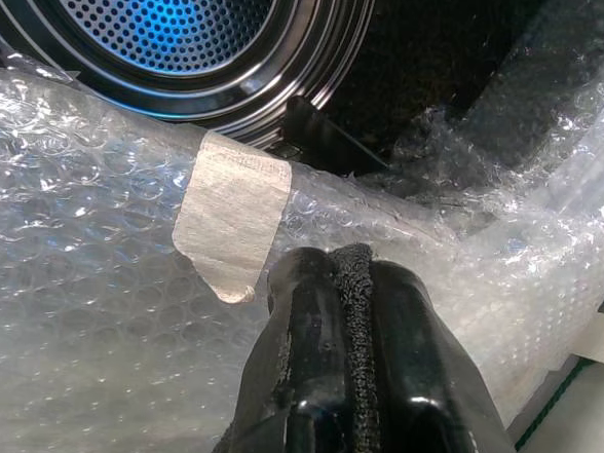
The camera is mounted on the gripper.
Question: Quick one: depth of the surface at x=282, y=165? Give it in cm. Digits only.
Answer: 15.0

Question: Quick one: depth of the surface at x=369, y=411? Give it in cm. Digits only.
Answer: 6.1

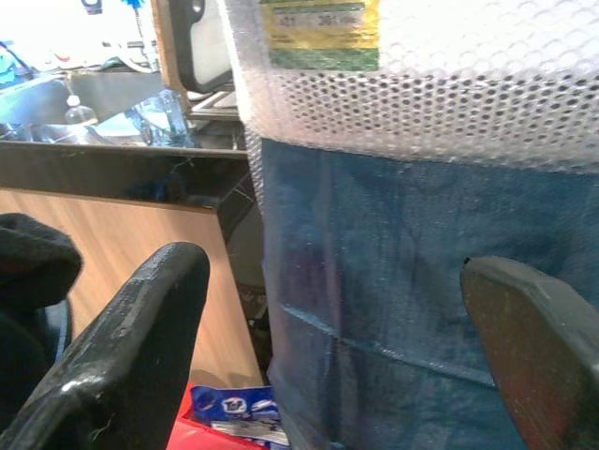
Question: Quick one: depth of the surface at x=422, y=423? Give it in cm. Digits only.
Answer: 37.9

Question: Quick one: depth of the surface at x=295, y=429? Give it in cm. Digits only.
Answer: 54.6

